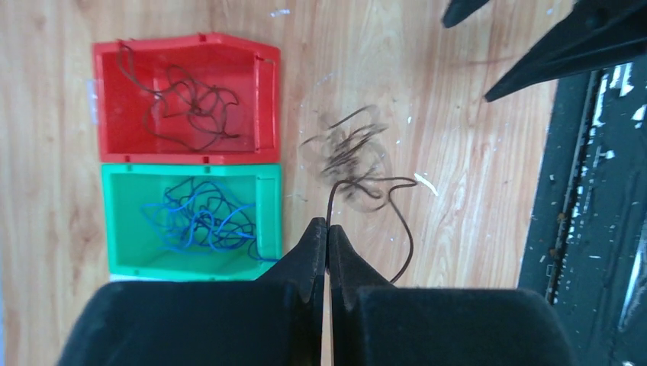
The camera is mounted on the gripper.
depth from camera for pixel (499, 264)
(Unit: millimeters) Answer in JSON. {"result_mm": 355}
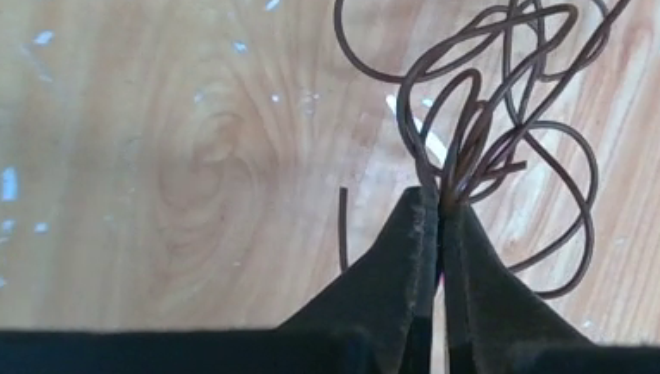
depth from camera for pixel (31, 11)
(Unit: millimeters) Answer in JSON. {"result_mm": 185}
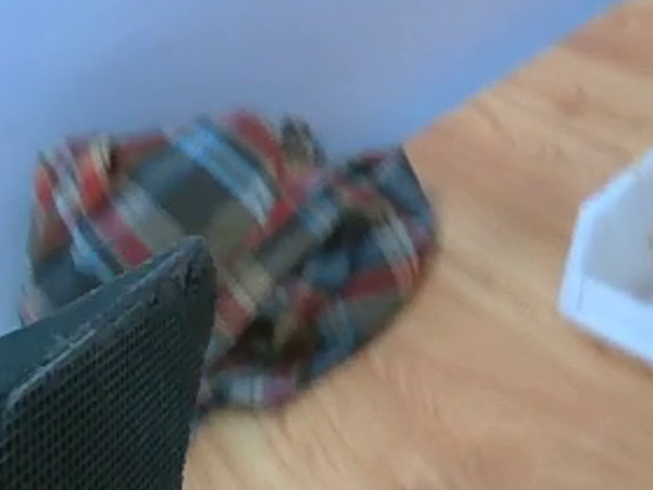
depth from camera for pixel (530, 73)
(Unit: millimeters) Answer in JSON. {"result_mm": 889}
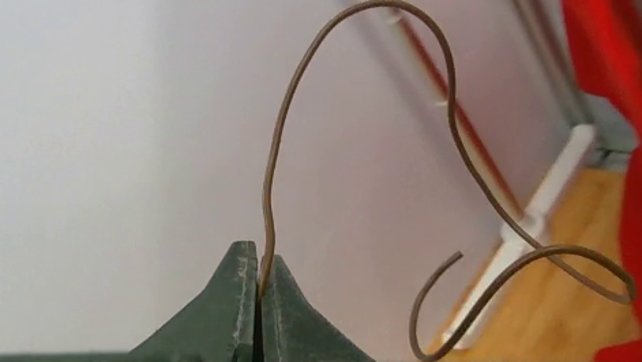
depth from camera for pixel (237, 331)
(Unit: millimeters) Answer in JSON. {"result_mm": 90}
